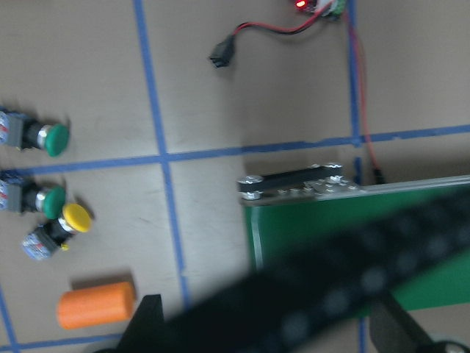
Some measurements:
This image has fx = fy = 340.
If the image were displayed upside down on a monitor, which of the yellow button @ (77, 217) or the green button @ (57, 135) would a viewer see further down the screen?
The green button.
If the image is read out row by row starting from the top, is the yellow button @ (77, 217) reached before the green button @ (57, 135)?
No.
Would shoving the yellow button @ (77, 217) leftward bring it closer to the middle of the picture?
No.
